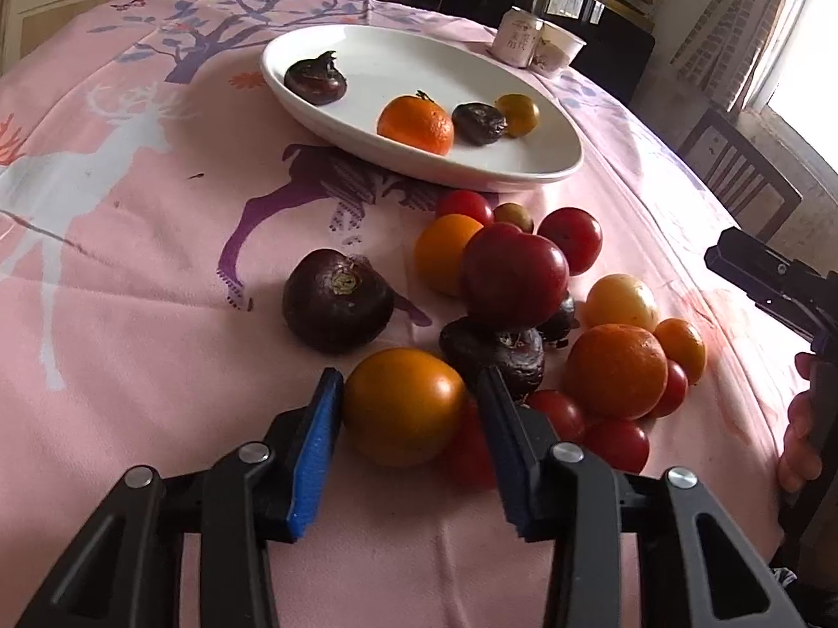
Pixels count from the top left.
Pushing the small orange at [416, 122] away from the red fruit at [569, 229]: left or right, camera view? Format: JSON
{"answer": "left"}
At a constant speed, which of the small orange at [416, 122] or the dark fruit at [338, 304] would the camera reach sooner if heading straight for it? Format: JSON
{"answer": "the dark fruit"}
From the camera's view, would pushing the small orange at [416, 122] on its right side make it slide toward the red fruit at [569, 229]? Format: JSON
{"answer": "no"}
